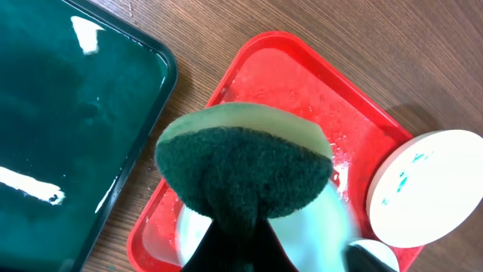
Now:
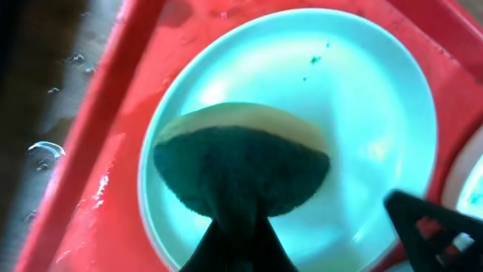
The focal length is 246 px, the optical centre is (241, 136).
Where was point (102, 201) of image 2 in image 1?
hidden
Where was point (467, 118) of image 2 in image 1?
[380, 154]
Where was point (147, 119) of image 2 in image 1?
hidden
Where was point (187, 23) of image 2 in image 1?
[232, 99]
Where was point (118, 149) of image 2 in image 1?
hidden
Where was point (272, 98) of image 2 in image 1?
hidden
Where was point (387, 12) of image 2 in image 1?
[335, 97]
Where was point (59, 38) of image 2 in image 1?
[169, 103]
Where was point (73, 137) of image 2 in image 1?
hidden
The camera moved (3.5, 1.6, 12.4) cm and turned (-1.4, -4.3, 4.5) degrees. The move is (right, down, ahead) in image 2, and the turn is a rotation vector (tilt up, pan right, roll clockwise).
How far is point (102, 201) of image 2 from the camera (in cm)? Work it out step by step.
In image 1: hidden, so can't triangulate
Estimated depth ≈ 14.3 cm
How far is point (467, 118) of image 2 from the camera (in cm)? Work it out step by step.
In image 1: (380, 154)
Lens distortion: small
With the camera's turn undone = (380, 154) rotated by (1.4, 4.3, -4.5) degrees = (406, 136)
Disparity in x = 406 − 467 = -61 px
Pixels from centre = 406 − 241 = 165 px
Depth = (focal length × move right − pixels from centre × move ahead) ÷ disparity = (246 × 3.5 − 165 × 12.4) ÷ (-61) = (861 − 2046) ÷ (-61) = -1185 ÷ (-61) = 19.4 cm
